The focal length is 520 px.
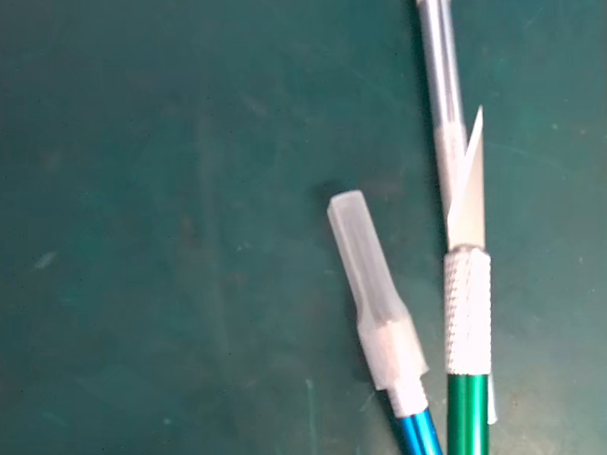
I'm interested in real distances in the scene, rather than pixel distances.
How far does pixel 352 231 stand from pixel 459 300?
3.2 cm

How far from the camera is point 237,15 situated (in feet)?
0.426

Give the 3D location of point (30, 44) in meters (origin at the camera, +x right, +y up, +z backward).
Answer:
(-0.047, 0.030, -0.125)

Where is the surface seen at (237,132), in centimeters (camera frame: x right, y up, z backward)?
(-1.2, 1.8, -12.5)

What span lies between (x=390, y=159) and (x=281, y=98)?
1.03 inches

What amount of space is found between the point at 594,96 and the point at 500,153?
0.110ft

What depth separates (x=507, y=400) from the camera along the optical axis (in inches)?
4.67

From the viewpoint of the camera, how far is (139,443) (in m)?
0.113

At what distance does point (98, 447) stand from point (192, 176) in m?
0.054

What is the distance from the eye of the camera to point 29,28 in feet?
0.413

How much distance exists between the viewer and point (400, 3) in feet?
0.438

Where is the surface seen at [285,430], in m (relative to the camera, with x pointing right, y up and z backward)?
(-0.004, -0.042, -0.115)

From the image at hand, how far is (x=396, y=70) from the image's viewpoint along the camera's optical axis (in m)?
0.131

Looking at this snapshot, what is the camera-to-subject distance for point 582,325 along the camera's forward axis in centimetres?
12.3

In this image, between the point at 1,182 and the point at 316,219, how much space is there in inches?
2.22

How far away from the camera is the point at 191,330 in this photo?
0.386 ft

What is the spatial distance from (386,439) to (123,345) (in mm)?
57

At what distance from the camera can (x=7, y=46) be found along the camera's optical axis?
0.125 meters
